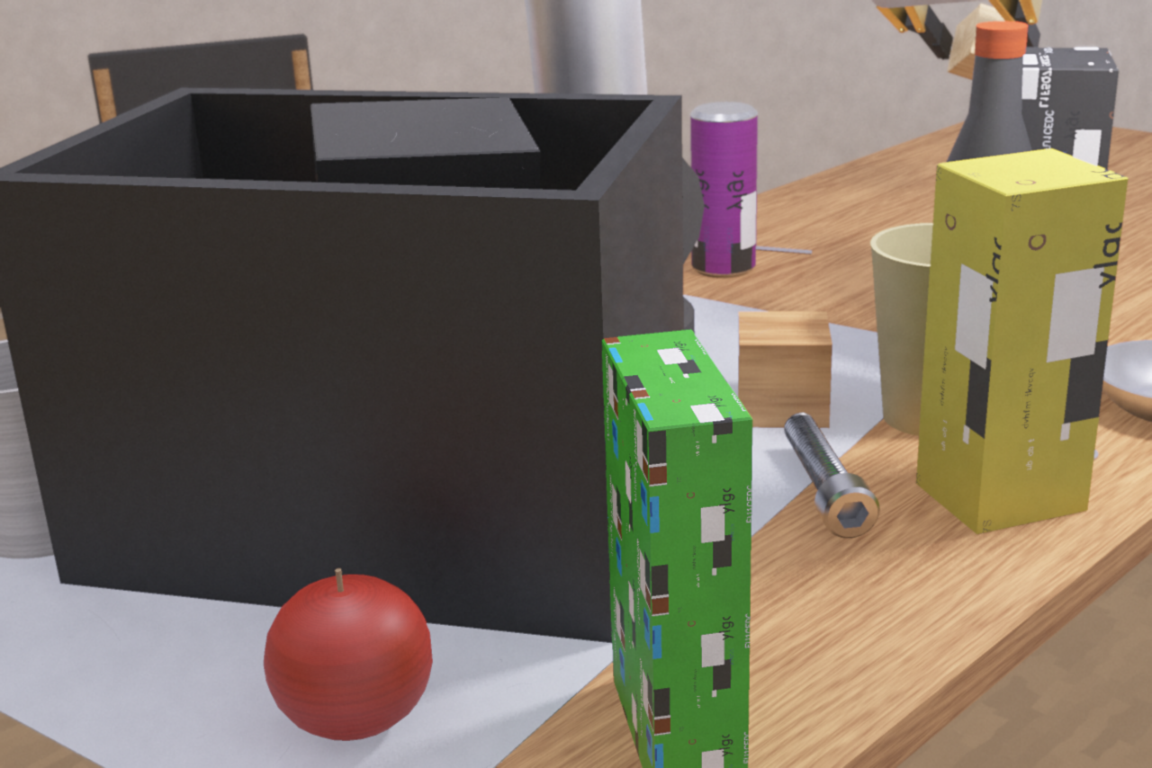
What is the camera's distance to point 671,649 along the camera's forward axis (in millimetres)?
541

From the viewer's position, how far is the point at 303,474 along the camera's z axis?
0.682 m

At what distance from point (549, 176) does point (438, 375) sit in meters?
0.191

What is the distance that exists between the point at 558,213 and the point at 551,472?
0.124 meters

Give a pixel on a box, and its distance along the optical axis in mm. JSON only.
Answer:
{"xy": [679, 549], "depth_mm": 524}

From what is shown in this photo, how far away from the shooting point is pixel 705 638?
0.541m

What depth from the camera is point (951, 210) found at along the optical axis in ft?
2.399

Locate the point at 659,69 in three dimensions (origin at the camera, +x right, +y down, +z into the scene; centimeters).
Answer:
(24.6, -92.8, 417.5)

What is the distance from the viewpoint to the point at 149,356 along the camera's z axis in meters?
0.676

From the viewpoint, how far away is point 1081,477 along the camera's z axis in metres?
0.767

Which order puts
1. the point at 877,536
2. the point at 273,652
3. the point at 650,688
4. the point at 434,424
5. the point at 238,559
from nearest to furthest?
1. the point at 650,688
2. the point at 273,652
3. the point at 434,424
4. the point at 238,559
5. the point at 877,536

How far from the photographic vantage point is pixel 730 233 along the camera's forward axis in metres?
1.128

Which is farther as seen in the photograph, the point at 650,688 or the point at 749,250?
the point at 749,250

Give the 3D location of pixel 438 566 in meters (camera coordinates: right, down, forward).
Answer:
(-0.066, 0.088, 0.685)

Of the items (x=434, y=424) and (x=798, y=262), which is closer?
(x=434, y=424)

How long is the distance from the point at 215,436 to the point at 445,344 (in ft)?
0.440

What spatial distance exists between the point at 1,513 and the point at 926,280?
532mm

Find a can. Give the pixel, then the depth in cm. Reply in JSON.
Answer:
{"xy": [725, 187], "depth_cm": 111.2}

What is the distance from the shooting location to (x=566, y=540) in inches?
26.03
